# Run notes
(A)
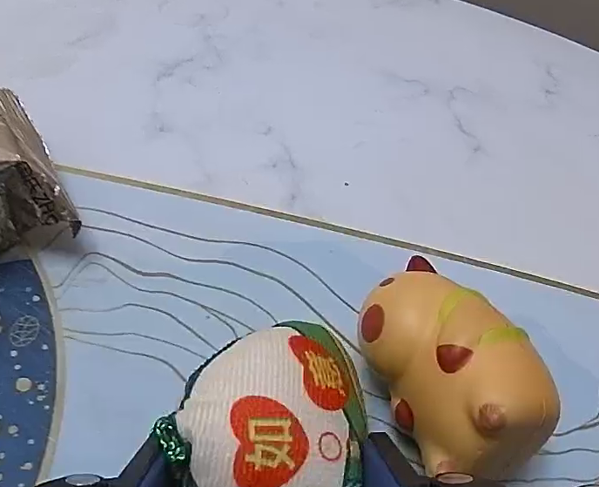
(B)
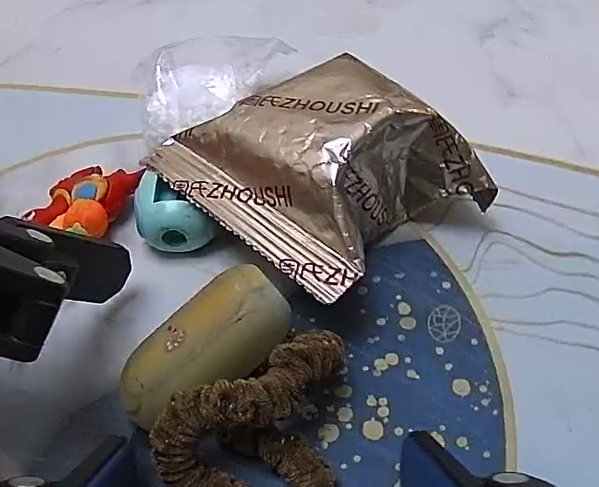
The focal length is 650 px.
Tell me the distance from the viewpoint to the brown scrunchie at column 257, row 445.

~16.1 cm

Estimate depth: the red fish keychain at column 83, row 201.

~21.3 cm

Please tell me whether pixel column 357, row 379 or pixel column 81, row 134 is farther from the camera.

pixel column 81, row 134

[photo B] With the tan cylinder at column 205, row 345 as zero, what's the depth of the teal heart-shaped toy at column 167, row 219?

~4.1 cm

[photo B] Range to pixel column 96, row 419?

~17.5 cm

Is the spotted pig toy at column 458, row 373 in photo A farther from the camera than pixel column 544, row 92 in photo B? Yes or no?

no

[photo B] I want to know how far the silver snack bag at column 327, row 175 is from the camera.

~17.9 cm

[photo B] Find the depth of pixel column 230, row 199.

~19.4 cm

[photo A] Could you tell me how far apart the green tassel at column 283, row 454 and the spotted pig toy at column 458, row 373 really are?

~6.6 cm

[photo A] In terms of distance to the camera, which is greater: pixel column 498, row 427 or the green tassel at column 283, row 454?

pixel column 498, row 427

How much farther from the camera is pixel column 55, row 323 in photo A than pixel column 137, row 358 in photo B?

4.9 cm

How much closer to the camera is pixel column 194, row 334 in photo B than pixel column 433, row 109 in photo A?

18.5 cm

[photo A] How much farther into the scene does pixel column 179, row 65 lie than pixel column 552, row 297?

~7.8 cm

